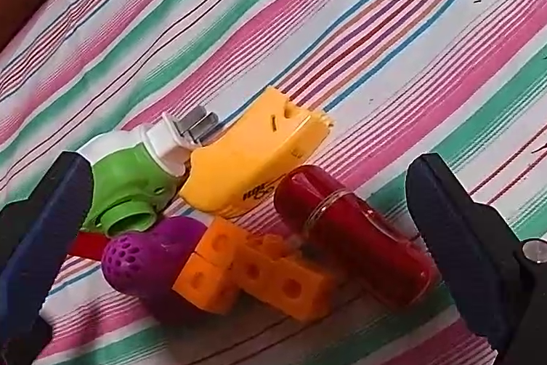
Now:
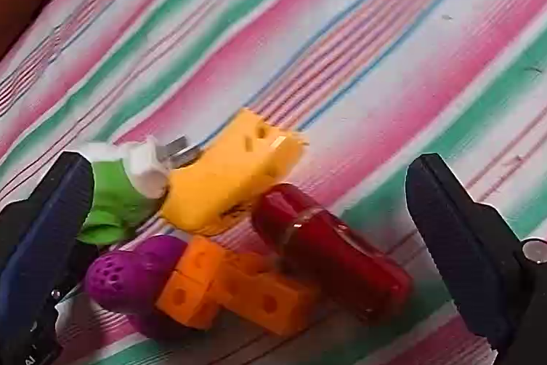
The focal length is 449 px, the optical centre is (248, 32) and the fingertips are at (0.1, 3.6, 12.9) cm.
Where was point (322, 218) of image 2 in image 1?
[348, 201]
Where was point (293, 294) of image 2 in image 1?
[317, 279]
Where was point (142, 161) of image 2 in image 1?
[164, 140]
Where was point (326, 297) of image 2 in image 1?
[351, 282]
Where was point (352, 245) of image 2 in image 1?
[379, 229]
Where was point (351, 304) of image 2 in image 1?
[378, 289]
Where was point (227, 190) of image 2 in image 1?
[249, 171]
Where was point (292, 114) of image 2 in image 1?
[319, 93]
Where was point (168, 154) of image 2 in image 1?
[191, 131]
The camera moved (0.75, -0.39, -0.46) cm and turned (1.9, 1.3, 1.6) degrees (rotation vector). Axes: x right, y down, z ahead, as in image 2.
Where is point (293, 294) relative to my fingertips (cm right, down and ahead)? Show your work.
In image 1: (317, 279)
Lens distortion: too large to triangulate
Estimated depth ≈ 14.2 cm
Right of the camera ≈ 1.6 cm
Down from the camera ≈ 9.5 cm
Offset = (right, down, depth) − fingertips = (1.6, 9.5, 14.2) − (0.1, 3.6, 12.9) = (1.5, 5.9, 1.3) cm
Would closing now pinch that exact spot? no
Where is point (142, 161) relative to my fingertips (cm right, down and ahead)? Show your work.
In image 1: (164, 140)
Lens distortion: too large to triangulate
Estimated depth ≈ 19.7 cm
Right of the camera ≈ -4.9 cm
Down from the camera ≈ 5.9 cm
Offset = (right, down, depth) − fingertips = (-4.9, 5.9, 19.7) − (0.1, 3.6, 12.9) = (-5.0, 2.3, 6.8) cm
Would closing now pinch that exact spot? no
